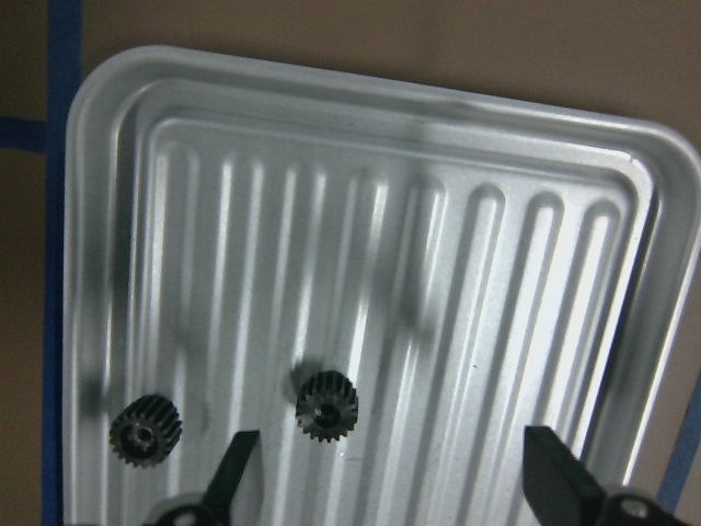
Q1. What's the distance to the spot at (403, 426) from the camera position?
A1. 19.0cm

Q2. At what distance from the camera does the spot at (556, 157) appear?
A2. 16.9cm

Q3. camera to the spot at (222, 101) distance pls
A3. 15.8cm

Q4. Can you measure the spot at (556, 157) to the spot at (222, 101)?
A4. 10.9cm

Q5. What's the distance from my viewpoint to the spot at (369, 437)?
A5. 19.0cm

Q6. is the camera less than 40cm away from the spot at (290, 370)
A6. yes

